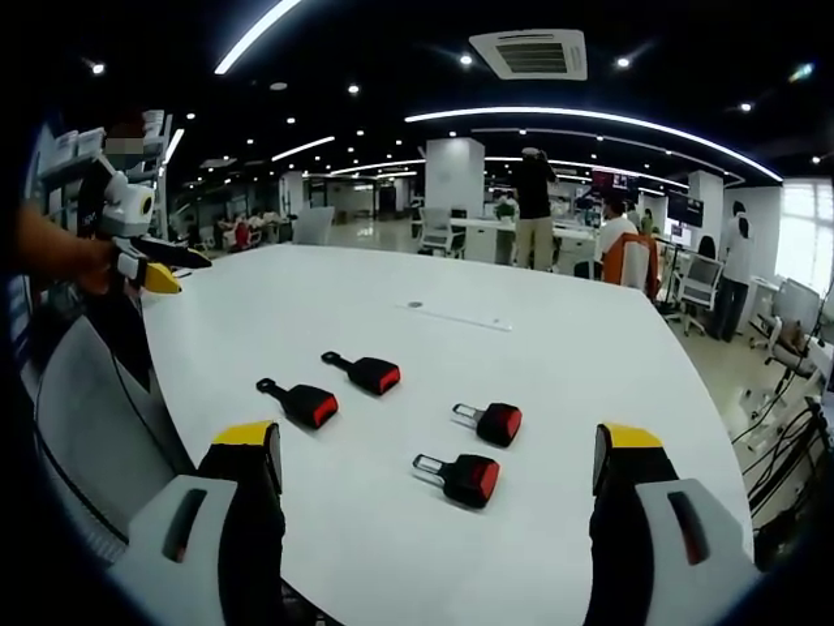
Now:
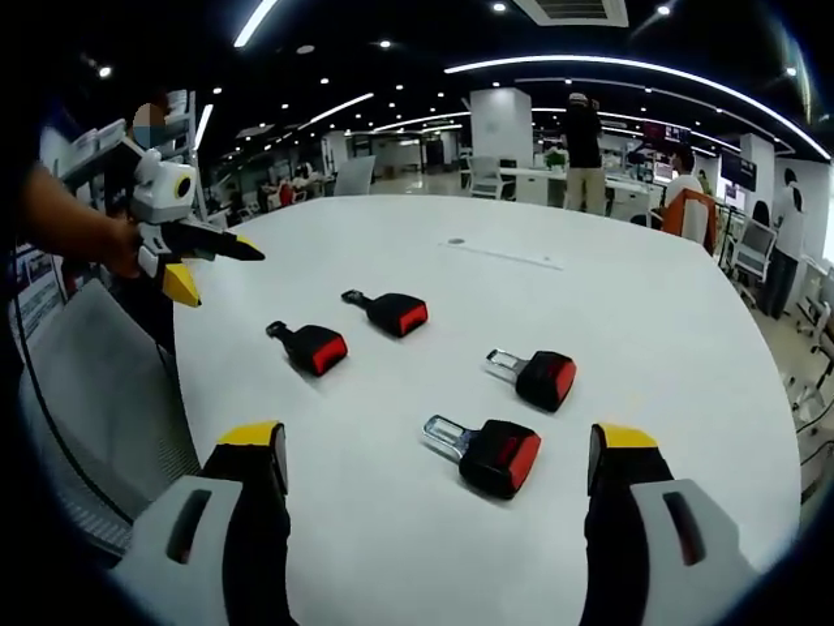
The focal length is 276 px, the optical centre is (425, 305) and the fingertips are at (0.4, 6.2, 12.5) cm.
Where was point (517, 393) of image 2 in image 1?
[478, 435]
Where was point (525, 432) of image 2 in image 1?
[488, 461]
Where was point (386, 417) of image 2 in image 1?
[379, 458]
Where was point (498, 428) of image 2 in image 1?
[468, 459]
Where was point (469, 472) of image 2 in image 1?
[451, 492]
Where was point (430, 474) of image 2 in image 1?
[419, 496]
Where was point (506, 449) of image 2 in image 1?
[476, 472]
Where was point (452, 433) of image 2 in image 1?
[434, 466]
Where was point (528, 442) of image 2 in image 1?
[490, 468]
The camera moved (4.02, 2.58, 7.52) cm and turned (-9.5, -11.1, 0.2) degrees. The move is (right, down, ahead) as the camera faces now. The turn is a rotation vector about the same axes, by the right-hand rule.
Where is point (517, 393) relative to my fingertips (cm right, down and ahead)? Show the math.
Same point in image 1: (478, 435)
Lens distortion: too large to triangulate
Depth by eye ≈ 23.6 cm
Right of the camera ≈ 8.6 cm
Down from the camera ≈ 8.1 cm
Offset = (right, down, depth) - fingertips = (8.6, 8.1, 23.6) - (0.4, 6.2, 12.5) = (8.2, 1.9, 11.1) cm
Would the fingertips close on that exact spot? no
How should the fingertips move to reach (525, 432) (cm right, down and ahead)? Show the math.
Same point in image 1: (488, 461)
Lens distortion: too large to triangulate
Depth by eye ≈ 17.7 cm
Right of the camera ≈ 7.3 cm
Down from the camera ≈ 9.2 cm
Offset = (right, down, depth) - fingertips = (7.3, 9.2, 17.7) - (0.4, 6.2, 12.5) = (6.9, 3.0, 5.2) cm
Would the fingertips close on that exact spot? no
